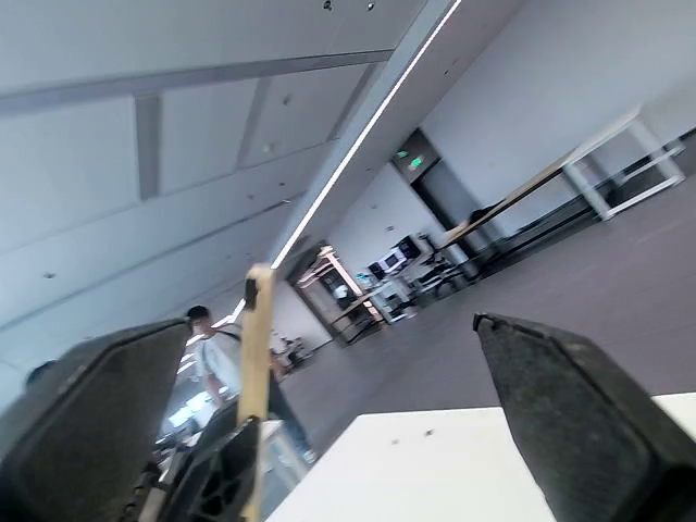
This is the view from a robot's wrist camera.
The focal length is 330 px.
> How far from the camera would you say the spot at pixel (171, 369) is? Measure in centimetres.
8.5
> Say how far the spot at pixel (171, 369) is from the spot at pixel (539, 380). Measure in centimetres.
8.8
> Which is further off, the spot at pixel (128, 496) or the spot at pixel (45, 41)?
spot at pixel (45, 41)
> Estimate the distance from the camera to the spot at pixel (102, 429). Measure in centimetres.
6.1
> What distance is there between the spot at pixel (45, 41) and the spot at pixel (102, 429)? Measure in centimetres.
198.7
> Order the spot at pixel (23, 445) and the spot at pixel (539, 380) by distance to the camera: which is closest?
spot at pixel (23, 445)
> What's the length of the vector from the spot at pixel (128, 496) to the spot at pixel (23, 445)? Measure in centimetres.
2.9
